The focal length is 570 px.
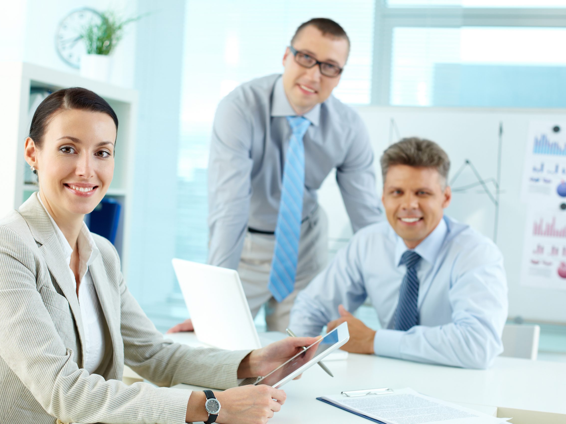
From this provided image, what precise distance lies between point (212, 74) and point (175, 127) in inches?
17.7

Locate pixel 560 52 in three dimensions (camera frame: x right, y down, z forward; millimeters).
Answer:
(1685, -971, 3433)

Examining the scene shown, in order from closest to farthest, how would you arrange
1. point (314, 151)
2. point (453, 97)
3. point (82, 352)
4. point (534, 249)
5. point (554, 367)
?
point (82, 352) < point (554, 367) < point (314, 151) < point (534, 249) < point (453, 97)

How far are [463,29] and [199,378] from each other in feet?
9.88

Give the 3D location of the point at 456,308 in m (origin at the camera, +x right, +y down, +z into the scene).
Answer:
(0.53, 0.29, 1.73)

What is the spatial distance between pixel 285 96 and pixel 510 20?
1965mm

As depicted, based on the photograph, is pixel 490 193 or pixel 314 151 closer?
pixel 314 151

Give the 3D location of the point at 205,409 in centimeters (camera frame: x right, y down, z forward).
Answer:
(-14, 35, 102)

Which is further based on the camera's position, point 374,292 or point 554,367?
point 374,292

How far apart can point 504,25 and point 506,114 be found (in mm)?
863

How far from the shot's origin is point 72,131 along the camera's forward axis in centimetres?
115

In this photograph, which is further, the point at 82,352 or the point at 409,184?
the point at 409,184

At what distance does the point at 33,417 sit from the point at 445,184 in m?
1.50

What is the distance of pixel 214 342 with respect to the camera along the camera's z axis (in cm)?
172

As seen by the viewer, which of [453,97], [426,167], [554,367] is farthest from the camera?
[453,97]

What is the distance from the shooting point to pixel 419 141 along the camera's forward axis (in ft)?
6.60

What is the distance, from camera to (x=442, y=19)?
11.6ft

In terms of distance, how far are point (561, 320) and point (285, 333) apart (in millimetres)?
1522

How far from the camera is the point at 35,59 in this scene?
367cm

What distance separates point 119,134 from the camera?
2.82m

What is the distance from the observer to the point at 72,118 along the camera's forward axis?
1.15 m

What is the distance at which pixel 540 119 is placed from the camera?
2.90 meters

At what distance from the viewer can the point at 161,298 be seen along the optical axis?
13.4ft
